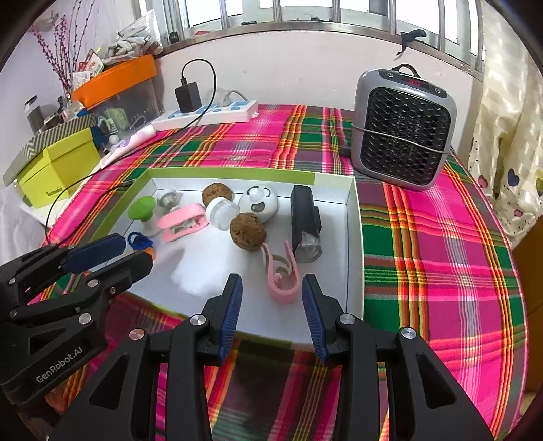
Query: Tell me how far it is between the pink clip at [281, 276] and the spot at [421, 126]. Use millimeters.
Result: 196 mm
Query: please estimate depth for the grey fan heater at [402, 127]
Use millimeters.
Result: 162 mm
Query: the pink clip at [281, 276] vs the white round toy at [258, 202], which is further away
Result: the white round toy
Query: quick q: the green-topped mushroom toy at [143, 210] farther from cam than the spot at [182, 189]?
Result: no
Query: Which one's nearer, the spot at [236, 100] or the pink stapler at [183, 221]?
Result: the pink stapler at [183, 221]
Query: Based on this photo, what's the distance between the white round toy at [258, 202] and the grey fan heater at [402, 127]? Use millimeters.
Result: 165 mm
